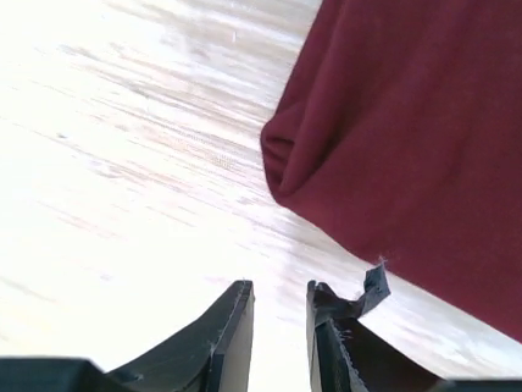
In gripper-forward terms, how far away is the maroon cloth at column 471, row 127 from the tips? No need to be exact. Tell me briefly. Roughly 0.05 metres.
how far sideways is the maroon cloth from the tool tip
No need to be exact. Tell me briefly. Roughly 0.07 metres to the right for the maroon cloth.
